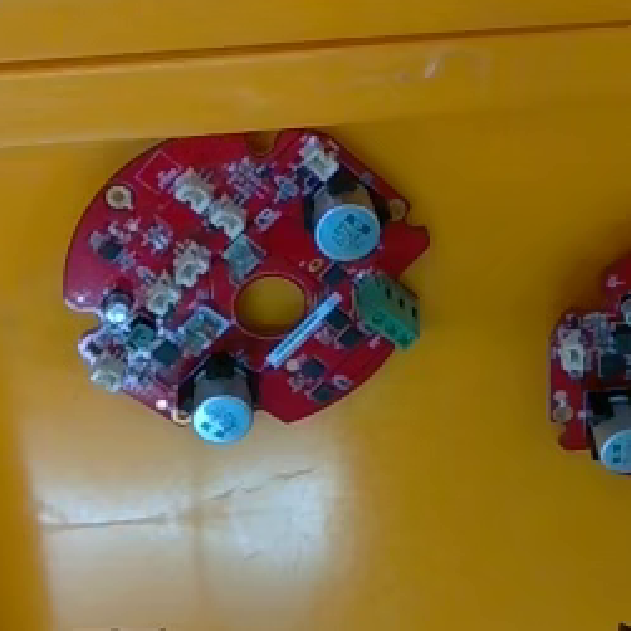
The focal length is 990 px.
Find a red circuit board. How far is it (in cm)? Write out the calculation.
Location: (137, 232)
Opposite edges: (66, 276), (398, 276)
Apparent span = 398 - 66 = 332 px
Physical span: about 8.6 cm
Distance from the camera = focal length * physical span / apparent span = 990 * 8.6 / 332 = 25.6 cm
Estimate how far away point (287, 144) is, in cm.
24.5
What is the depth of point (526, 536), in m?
0.31
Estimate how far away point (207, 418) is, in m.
0.26
